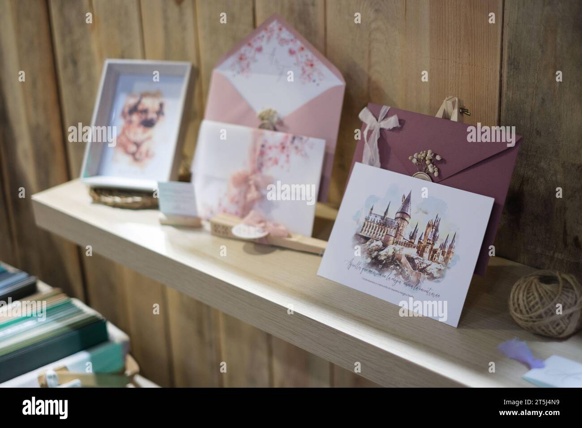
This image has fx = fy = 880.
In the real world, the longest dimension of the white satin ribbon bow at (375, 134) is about seven centimetres.
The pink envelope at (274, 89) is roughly sixteen centimetres across.
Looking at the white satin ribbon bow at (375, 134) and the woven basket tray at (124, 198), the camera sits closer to the white satin ribbon bow.
